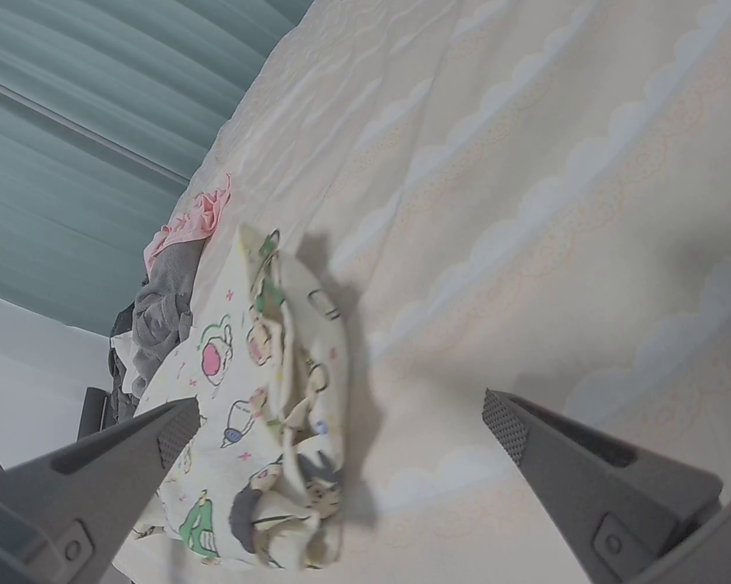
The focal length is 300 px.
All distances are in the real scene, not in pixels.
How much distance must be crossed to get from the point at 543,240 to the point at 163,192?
178.9 centimetres

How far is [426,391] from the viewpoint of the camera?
5.24 inches

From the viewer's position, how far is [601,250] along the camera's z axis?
0.097m

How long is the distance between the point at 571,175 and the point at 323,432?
156 mm

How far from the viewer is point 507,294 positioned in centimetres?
12.1

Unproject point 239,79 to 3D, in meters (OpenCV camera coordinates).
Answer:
(-0.579, -0.985, 1.116)

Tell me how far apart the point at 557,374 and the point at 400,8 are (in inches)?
15.95

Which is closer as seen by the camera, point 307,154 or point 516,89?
point 516,89

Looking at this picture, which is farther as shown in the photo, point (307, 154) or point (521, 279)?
point (307, 154)

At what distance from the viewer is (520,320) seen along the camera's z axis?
11.4cm

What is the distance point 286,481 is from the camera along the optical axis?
0.128 metres

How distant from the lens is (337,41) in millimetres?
382

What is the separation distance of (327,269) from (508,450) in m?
0.159

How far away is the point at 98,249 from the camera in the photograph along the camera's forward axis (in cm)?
144.2

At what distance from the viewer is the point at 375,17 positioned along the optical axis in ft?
1.018

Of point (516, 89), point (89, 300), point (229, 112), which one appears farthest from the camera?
point (89, 300)

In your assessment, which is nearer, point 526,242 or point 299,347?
point 526,242

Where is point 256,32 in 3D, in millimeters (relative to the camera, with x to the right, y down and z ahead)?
(-468, -1147, 992)

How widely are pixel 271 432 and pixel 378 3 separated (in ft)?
1.742

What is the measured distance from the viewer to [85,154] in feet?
3.428

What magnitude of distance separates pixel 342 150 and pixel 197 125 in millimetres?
1418

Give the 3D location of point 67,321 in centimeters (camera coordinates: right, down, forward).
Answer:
(-229.8, 31.8, 170.6)

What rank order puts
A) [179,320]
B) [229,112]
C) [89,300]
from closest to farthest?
1. [179,320]
2. [229,112]
3. [89,300]
